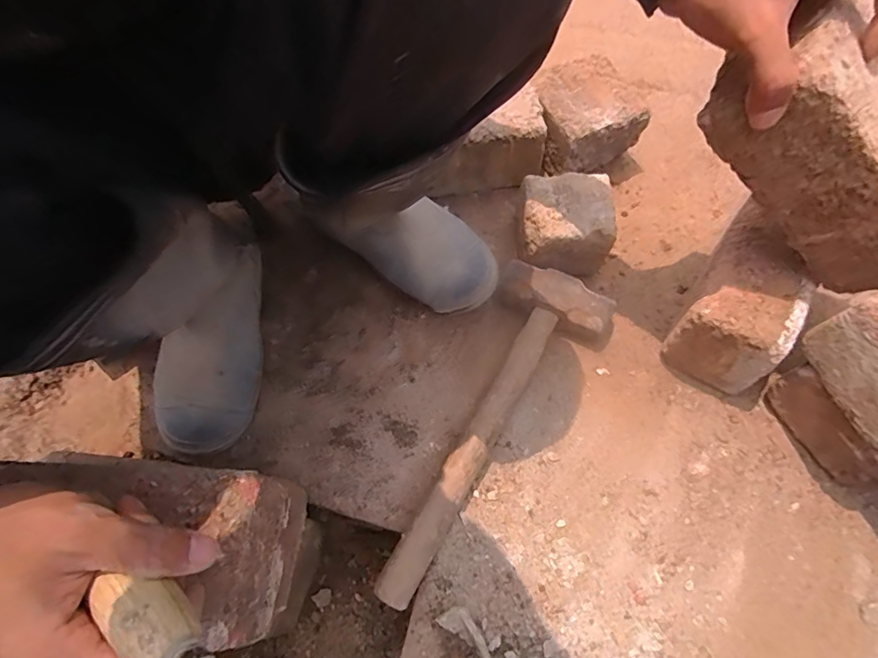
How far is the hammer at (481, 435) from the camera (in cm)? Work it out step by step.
Edges: (541, 269), (399, 612)
Real size across the line of sight: about 34.9 cm
Apparent size = sqrt((541 - 399)^2 + (612 - 269)^2) = 371 px
Focal length: about 480 px
Depth = focal length * real size / apparent size = 480 * 34.9 / 371 = 45.2 cm
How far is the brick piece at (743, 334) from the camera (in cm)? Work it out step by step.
Edges: (760, 292), (714, 389)
Real size across the line of sight: about 10.0 cm
Apparent size = sqrt((760 - 714)^2 + (389 - 292)^2) = 107 px
Depth = focal length * real size / apparent size = 480 * 10.0 / 107 = 44.9 cm
